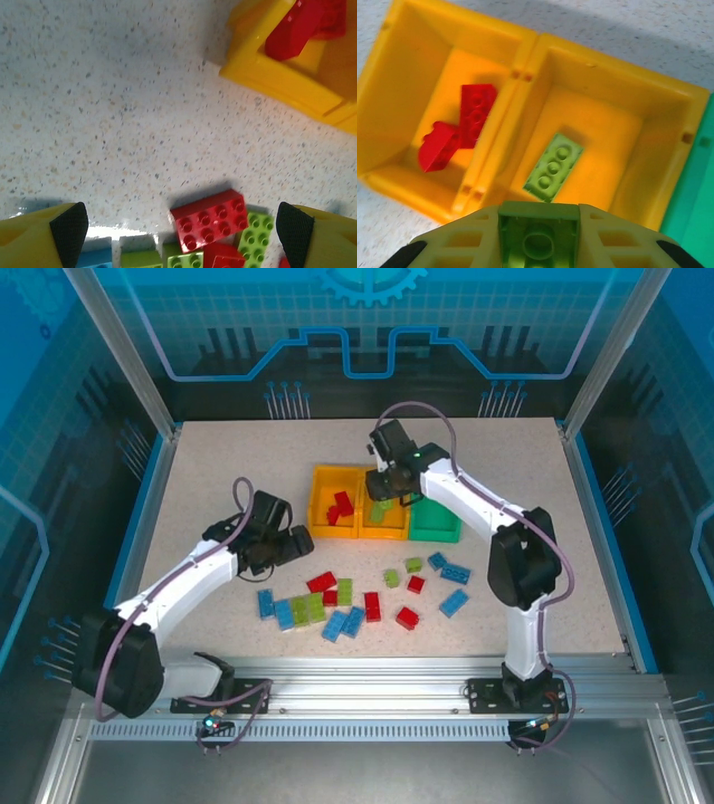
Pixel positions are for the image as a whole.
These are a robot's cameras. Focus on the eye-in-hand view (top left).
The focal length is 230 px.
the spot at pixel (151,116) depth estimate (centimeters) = 19
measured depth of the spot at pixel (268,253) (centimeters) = 23
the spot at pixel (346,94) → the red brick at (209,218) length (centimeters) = 16
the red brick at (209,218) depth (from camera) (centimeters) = 19
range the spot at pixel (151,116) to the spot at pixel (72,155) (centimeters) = 7
